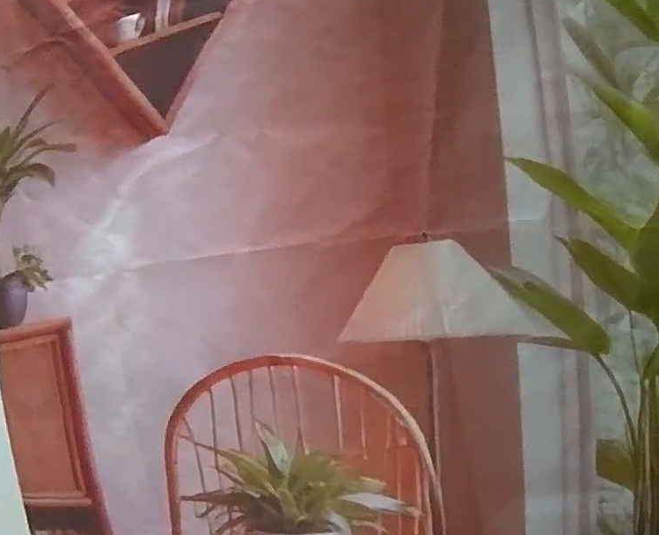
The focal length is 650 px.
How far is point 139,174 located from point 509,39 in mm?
535

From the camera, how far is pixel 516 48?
76.8 centimetres

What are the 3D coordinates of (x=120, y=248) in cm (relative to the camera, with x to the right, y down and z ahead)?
(-30.7, -3.9, 94.4)

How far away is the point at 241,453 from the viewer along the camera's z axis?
0.89 meters

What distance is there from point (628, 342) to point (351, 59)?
497mm

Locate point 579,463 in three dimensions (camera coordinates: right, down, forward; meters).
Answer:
(0.307, 0.235, 0.743)

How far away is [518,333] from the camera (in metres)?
0.77

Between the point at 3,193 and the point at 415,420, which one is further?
the point at 3,193

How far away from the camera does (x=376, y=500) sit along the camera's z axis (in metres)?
0.83

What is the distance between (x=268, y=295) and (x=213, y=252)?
0.10m

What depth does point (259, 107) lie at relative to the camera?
34.38 inches

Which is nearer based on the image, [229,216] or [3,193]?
[229,216]

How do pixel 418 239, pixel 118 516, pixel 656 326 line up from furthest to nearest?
pixel 118 516
pixel 418 239
pixel 656 326

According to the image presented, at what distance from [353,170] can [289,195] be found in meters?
0.09

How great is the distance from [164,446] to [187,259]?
0.27m

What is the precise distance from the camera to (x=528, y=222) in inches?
30.08

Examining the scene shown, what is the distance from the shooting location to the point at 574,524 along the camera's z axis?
74.4cm

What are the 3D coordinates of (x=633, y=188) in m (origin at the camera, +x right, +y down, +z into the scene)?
(0.351, -0.107, 0.724)

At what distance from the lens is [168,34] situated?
0.92 metres

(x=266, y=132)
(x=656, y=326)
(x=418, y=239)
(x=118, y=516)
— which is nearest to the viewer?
(x=656, y=326)

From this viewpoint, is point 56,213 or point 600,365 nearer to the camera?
point 600,365

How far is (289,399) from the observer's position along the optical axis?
0.86m

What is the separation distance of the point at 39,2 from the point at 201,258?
0.59 meters
